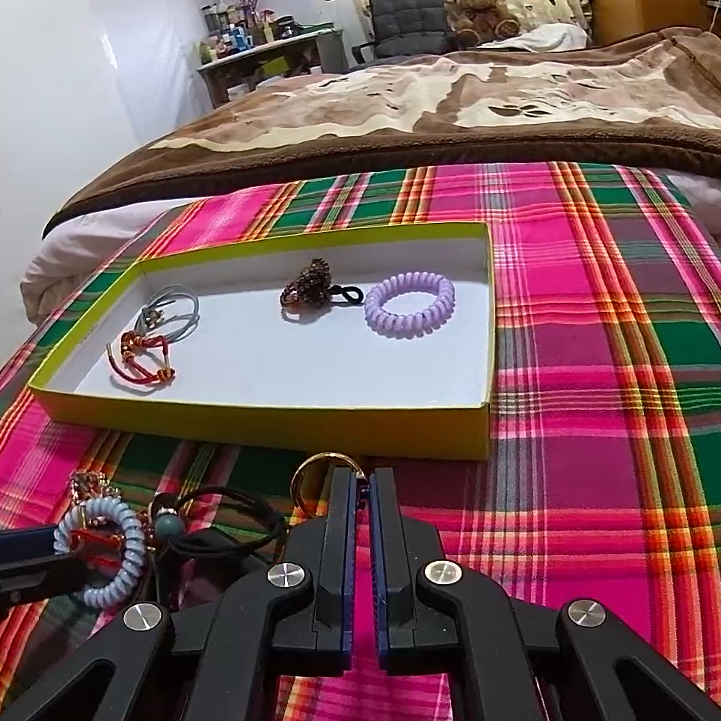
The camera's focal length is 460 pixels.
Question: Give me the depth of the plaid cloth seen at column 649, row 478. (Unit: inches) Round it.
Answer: roughly 6 in

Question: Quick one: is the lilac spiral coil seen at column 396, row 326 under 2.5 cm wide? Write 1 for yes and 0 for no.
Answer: 0

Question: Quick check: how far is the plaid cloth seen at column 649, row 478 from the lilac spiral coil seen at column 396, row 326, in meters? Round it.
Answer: roughly 0.15 m

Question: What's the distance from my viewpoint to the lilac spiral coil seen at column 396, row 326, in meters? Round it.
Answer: roughly 0.25 m

